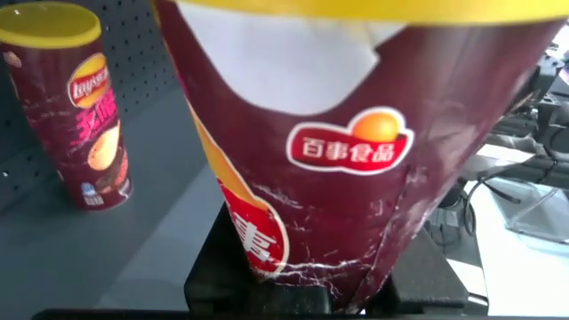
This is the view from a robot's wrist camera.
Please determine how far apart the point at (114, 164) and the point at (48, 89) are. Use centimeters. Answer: 10.1 cm
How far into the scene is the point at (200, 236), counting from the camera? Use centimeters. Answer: 34.4 cm
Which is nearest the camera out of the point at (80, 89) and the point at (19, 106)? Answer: the point at (80, 89)
